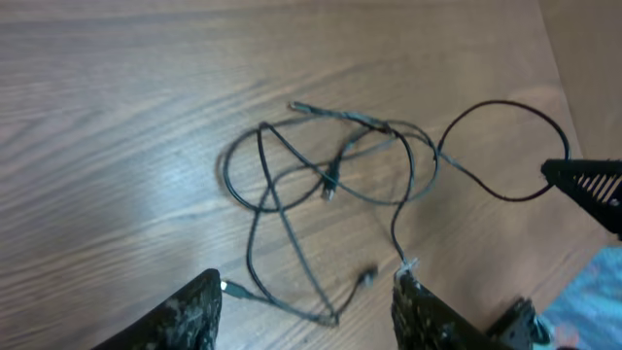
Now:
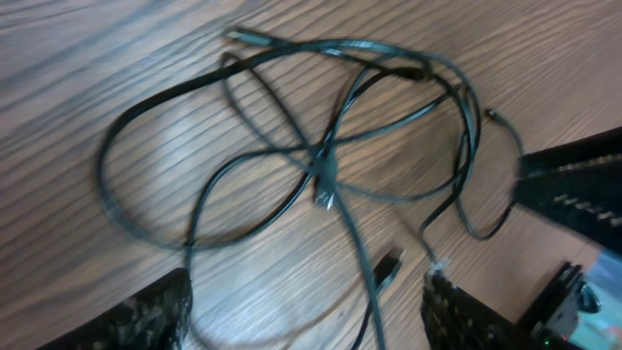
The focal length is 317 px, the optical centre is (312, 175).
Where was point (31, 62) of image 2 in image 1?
[204, 104]
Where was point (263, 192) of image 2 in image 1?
[297, 186]
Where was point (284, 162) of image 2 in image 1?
[311, 172]
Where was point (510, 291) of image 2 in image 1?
[470, 307]
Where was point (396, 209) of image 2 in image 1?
[376, 216]
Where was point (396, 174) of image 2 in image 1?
[376, 193]
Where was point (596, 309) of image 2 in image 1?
[548, 340]
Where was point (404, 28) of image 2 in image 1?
[383, 110]
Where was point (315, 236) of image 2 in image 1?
[324, 220]
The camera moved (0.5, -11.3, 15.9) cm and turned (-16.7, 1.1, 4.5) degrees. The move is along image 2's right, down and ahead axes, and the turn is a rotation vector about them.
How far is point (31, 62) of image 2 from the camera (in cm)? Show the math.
Same point in image 1: (204, 104)
Lens distortion: small
Corrected for the turn = (204, 104) rotated by (16.7, -1.1, -4.5) degrees = (174, 7)
Disparity in x = 174 − 31 = 143 px
Pixels from centre = 174 − 312 = -138 px
Depth = (focal length × move right − pixels from centre × move ahead) ÷ disparity = (317 × 0.5 − (-138) × 15.9) ÷ 143 = (158.5 − (-2194.2)) ÷ 143 = 2352.7 ÷ 143 = 16.5 cm
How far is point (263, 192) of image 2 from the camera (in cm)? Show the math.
Same point in image 1: (297, 186)
Lens distortion: small
Corrected for the turn = (297, 186) rotated by (16.7, -1.1, -4.5) degrees = (287, 93)
Disparity in y = 93 − 192 = -99 px
Pixels from centre = 93 − 175 = -82 px
Depth = (focal length × move down − pixels from centre × move ahead) ÷ disparity = (317 × (-11.3) − (-82) × 15.9) ÷ (-99) = (-3582.1 − (-1303.8)) ÷ (-99) = -2278.3 ÷ (-99) = 23.0 cm
